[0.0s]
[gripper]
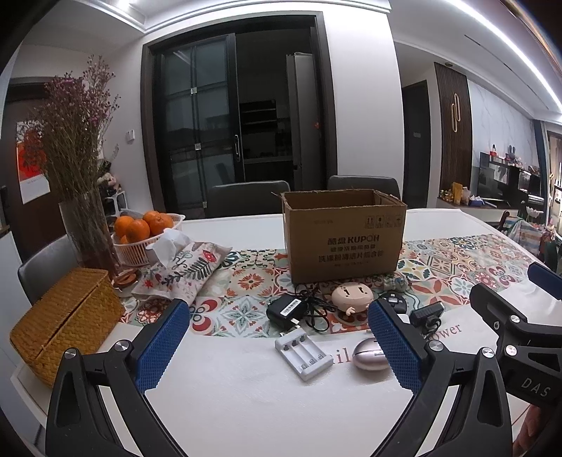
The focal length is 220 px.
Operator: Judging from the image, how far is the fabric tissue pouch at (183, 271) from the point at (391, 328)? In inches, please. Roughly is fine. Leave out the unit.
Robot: 15
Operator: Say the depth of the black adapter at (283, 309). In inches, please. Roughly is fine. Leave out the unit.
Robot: 12
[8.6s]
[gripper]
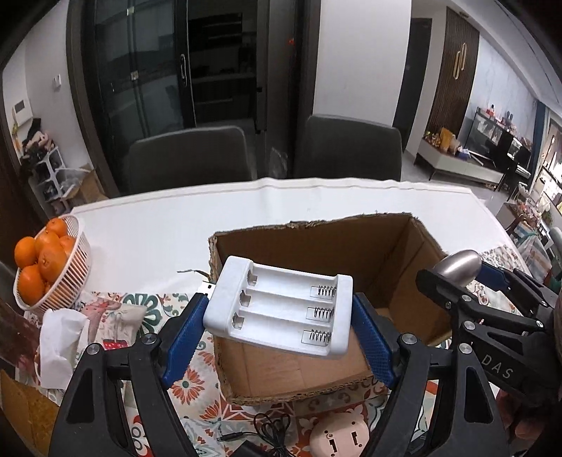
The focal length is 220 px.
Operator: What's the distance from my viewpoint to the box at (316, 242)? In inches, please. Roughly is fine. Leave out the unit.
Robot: 9
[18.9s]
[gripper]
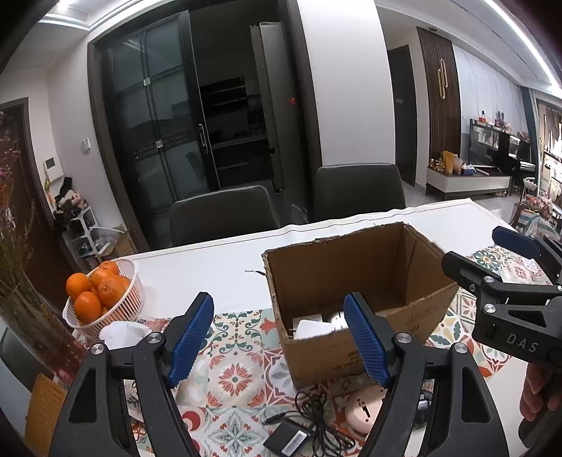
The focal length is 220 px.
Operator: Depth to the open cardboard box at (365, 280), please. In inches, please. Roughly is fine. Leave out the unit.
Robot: 14
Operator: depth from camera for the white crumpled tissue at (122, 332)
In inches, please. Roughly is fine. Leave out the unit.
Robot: 10
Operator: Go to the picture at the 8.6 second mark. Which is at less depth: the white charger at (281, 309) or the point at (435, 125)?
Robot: white charger at (281, 309)
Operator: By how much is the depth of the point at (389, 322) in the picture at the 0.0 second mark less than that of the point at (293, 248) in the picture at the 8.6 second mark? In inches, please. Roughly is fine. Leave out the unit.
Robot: 5
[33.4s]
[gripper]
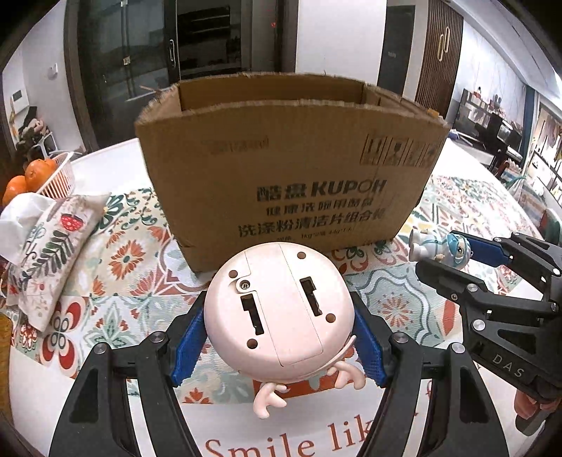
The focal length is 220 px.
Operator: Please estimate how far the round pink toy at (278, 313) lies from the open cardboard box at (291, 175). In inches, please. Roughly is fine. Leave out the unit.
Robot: 3
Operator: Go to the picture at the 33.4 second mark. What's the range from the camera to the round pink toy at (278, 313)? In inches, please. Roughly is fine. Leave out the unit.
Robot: 3
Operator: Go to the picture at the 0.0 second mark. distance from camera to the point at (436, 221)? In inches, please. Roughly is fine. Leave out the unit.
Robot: 26
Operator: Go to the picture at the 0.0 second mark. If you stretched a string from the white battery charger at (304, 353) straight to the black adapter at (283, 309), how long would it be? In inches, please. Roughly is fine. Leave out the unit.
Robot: 3
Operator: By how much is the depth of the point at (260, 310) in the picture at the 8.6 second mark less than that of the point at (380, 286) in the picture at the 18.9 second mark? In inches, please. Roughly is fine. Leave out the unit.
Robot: 10
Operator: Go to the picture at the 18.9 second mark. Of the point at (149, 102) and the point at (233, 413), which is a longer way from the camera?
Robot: point at (149, 102)
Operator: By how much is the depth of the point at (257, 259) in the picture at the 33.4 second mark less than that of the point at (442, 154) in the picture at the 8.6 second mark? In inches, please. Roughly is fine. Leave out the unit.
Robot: 64
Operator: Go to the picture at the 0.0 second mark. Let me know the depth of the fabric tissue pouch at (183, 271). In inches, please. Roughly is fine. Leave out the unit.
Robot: 15
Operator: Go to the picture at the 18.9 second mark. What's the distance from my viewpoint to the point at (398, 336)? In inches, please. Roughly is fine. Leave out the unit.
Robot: 3
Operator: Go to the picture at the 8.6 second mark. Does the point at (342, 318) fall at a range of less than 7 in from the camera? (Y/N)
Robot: Y.
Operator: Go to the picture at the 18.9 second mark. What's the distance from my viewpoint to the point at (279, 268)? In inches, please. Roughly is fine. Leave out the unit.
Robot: 12
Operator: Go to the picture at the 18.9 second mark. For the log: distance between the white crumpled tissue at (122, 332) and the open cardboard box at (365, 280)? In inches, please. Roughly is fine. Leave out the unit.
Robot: 16
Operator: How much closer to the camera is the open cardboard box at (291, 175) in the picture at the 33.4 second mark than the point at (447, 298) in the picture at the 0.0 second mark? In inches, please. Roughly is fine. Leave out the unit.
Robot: 7
